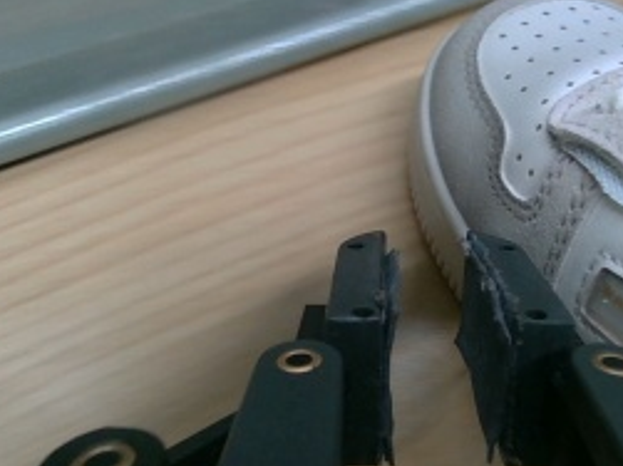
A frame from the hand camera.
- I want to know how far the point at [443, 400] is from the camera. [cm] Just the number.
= 11.1
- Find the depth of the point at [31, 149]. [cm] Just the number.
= 13.8
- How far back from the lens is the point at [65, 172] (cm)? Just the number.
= 13.8
